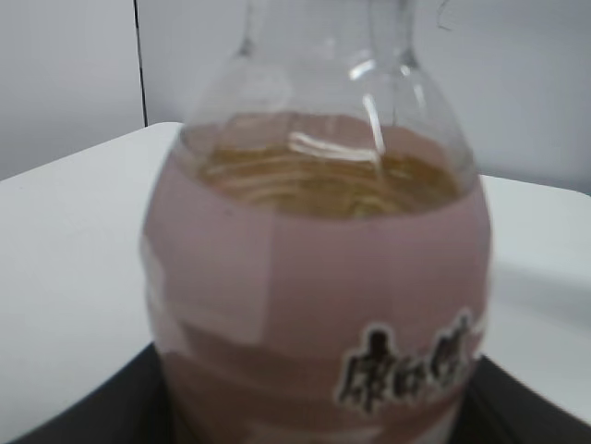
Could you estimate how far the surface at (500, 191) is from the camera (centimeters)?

43.5 centimetres

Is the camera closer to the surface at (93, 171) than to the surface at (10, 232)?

no

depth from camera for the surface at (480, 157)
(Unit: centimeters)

47.3 centimetres

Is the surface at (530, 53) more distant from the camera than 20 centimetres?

yes

